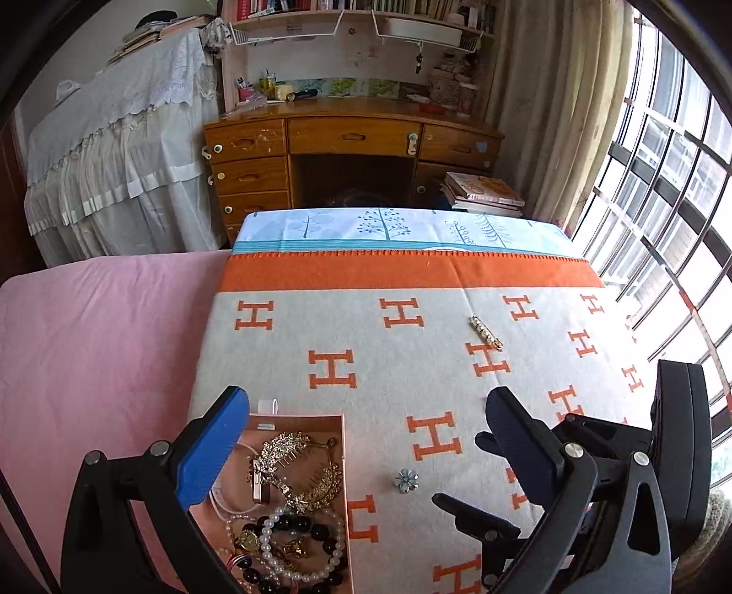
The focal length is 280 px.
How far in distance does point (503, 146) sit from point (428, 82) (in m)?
0.581

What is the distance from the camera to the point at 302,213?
46.3cm

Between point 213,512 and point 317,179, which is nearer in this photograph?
point 213,512

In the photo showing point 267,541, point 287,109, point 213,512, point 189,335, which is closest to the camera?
point 267,541

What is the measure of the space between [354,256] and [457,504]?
33.0 centimetres

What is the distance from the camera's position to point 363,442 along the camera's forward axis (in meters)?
0.233

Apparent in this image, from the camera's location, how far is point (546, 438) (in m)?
0.067

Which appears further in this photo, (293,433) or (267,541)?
(293,433)

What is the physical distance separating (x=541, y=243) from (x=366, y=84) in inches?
49.73

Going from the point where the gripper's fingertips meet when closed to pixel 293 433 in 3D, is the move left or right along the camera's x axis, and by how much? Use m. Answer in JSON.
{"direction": "left", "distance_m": 0.061}

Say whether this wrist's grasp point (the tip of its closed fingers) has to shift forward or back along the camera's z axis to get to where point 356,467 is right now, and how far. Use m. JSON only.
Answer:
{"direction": "forward", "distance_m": 0.088}

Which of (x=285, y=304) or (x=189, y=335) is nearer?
(x=285, y=304)

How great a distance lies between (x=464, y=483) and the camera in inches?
8.18

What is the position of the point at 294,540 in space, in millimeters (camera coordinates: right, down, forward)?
(-56, 183, 162)

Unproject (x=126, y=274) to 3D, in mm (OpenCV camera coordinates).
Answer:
(-597, -88, 517)

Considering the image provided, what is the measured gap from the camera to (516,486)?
0.659 ft

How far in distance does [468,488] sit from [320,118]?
42.69 inches

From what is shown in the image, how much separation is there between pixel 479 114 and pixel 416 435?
53.21 inches

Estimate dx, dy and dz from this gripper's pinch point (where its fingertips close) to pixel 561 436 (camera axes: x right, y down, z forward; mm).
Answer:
(131, 49, 9)

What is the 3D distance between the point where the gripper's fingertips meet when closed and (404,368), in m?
0.161

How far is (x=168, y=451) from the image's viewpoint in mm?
61

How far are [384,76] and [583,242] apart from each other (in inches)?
48.12

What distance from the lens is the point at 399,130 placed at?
0.875 metres

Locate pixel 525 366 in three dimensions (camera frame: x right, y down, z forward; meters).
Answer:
(0.190, 0.067, 0.289)

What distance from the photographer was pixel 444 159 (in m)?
0.957

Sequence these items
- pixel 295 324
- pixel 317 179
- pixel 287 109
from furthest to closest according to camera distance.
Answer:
pixel 317 179 → pixel 287 109 → pixel 295 324

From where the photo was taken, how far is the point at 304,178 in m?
1.163
